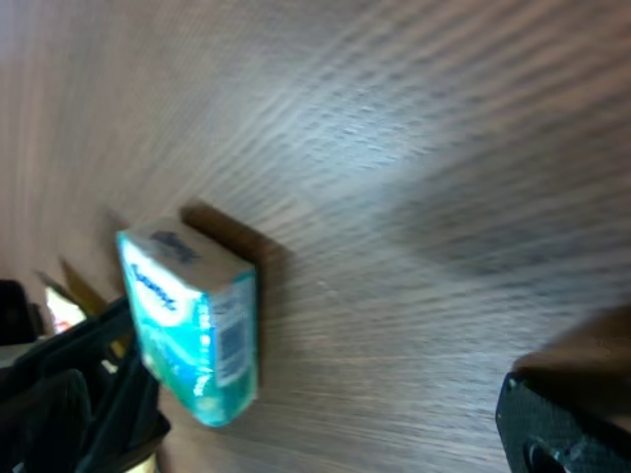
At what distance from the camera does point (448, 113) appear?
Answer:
3.2 in
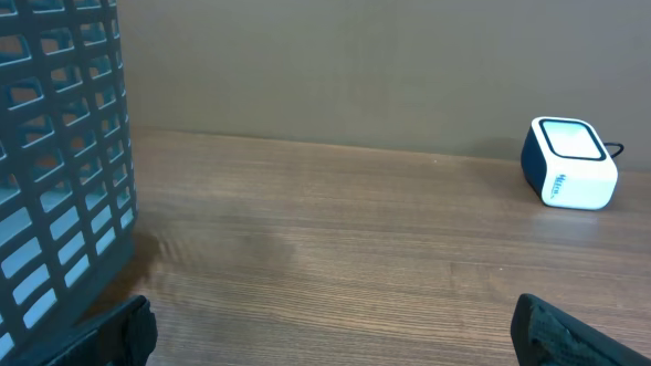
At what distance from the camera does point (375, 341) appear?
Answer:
11.3 in
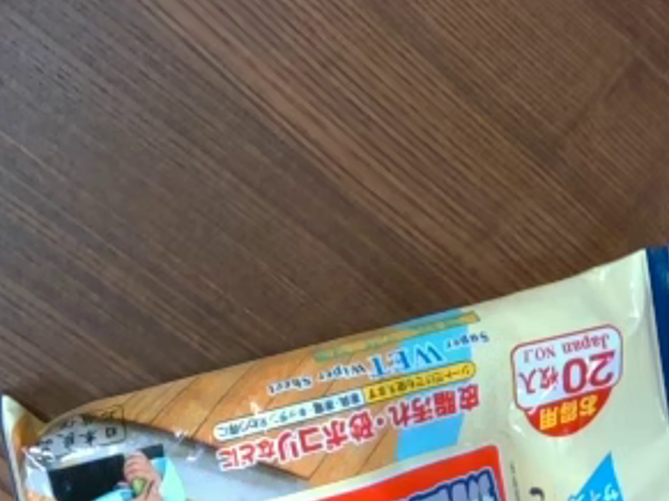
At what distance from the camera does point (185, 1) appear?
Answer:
9.3 in
